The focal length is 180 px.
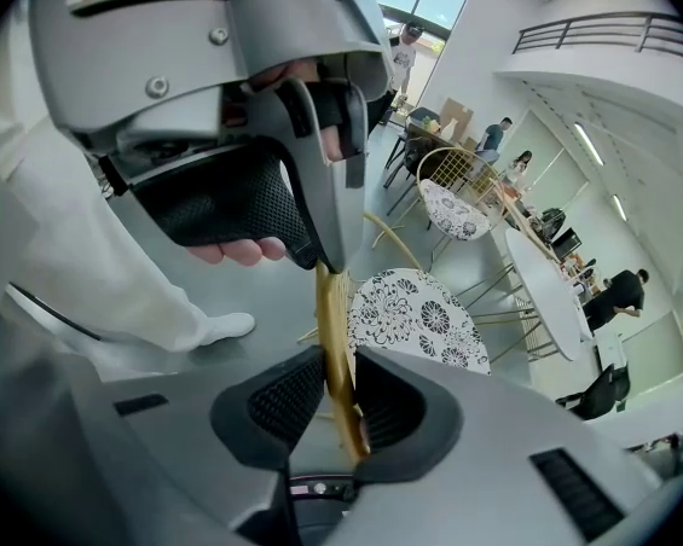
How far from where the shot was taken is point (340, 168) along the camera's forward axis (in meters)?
0.096

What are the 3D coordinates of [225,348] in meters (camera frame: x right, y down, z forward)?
(-0.492, 0.330, 0.684)

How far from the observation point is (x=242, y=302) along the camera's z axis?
80.1 cm

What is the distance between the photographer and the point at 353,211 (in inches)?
4.48

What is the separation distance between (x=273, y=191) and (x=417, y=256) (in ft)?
4.354

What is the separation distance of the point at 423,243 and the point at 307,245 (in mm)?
1452

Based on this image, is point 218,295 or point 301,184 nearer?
point 301,184

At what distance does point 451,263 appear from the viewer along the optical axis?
139.8 cm

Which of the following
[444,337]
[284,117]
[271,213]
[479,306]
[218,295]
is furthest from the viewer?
[479,306]

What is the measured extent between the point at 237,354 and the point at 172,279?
52.9 cm

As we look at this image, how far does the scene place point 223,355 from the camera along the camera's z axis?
665 millimetres

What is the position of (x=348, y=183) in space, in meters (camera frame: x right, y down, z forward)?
(0.004, -0.054, 0.103)

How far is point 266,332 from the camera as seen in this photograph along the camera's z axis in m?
0.765

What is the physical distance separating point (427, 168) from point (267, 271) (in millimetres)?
1223

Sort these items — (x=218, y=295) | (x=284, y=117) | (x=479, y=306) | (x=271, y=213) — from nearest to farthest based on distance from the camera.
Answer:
(x=284, y=117) → (x=271, y=213) → (x=218, y=295) → (x=479, y=306)

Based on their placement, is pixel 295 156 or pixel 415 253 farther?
pixel 415 253

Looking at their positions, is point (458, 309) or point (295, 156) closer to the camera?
point (295, 156)

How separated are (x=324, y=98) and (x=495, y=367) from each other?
5.496ft

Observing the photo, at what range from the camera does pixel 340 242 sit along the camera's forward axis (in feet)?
0.388

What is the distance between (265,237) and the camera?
12.7cm

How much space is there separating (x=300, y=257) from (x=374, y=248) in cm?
109.1

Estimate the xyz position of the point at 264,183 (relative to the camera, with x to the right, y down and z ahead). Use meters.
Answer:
(-0.058, -0.066, 0.120)

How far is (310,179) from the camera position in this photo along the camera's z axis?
9.6cm
